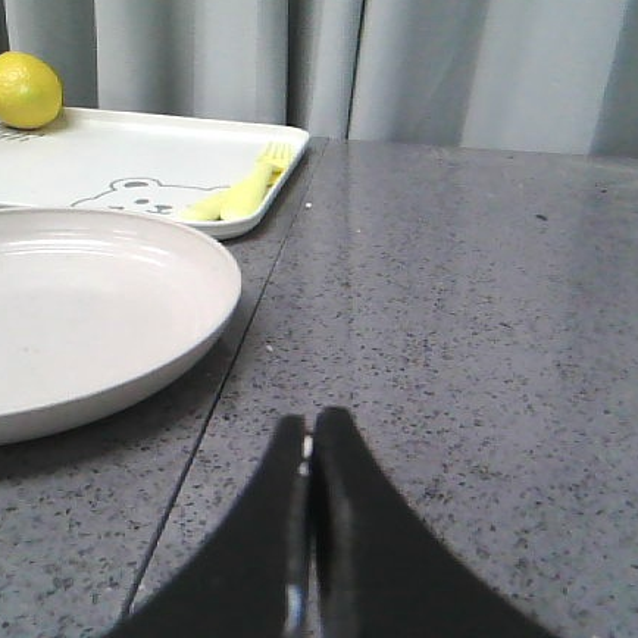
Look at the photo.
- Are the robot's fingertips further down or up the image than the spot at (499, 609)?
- In the image, the robot's fingertips appear further up.
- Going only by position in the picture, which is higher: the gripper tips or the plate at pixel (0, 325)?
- The plate at pixel (0, 325) is higher in the picture.
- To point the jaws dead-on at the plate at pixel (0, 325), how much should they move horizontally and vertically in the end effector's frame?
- The sideways and vertical offset from the gripper's axis to the plate at pixel (0, 325) is 14.4 cm to the left and 6.9 cm down.
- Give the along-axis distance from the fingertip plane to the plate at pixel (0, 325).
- Along the gripper's pointing direction, the plate at pixel (0, 325) lies ahead of the fingertips by 20.1 cm.
